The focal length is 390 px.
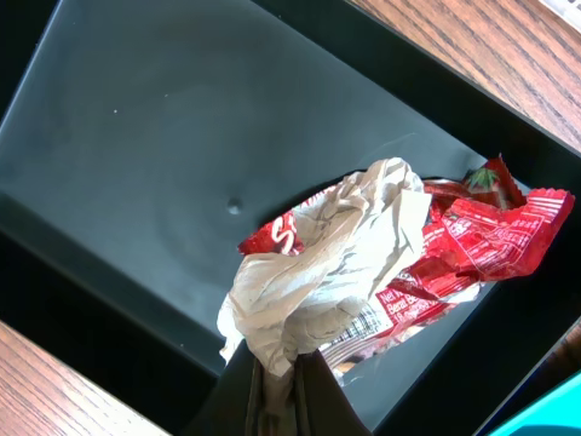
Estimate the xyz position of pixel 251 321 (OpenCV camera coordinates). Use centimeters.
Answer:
(-0.9, 2.3, 8.6)

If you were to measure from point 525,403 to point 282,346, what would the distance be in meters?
0.174

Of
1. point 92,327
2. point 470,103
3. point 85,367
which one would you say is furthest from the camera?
point 92,327

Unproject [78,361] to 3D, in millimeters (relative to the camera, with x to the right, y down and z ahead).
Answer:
(-96, 65, 173)

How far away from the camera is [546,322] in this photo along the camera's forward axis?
6.13 inches

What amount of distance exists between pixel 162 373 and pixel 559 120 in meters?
0.223

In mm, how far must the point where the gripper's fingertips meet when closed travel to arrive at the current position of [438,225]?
91

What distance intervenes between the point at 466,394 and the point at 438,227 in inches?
3.00

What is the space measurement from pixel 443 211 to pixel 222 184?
0.331 feet

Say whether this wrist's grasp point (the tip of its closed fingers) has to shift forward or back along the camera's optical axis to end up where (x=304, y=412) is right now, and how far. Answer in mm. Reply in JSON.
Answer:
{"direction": "back", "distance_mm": 31}

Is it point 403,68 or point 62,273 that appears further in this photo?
point 62,273

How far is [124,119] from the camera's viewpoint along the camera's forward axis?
19.2 centimetres

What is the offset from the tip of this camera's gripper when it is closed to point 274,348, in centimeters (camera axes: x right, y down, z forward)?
(0.1, -0.7, -1.4)

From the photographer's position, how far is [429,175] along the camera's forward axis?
0.597ft

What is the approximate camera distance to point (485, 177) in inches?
6.56

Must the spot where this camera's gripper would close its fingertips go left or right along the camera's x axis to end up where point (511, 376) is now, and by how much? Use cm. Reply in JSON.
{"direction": "right", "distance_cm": 9.1}

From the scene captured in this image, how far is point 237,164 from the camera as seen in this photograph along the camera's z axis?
0.189 m

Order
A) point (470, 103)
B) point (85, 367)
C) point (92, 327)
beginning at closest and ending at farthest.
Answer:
point (470, 103)
point (85, 367)
point (92, 327)

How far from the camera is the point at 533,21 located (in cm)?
17.2

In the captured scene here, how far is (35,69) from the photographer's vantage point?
0.629ft

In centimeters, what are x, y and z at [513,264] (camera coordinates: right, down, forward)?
(8.7, 1.8, 15.4)

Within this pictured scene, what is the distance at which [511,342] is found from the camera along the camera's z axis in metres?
0.165

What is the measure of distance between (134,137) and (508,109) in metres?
0.162

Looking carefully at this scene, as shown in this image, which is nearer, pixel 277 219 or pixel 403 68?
pixel 403 68

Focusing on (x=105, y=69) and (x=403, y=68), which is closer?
(x=403, y=68)

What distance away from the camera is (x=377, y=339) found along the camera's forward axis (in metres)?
0.160

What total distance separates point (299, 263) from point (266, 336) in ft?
0.058
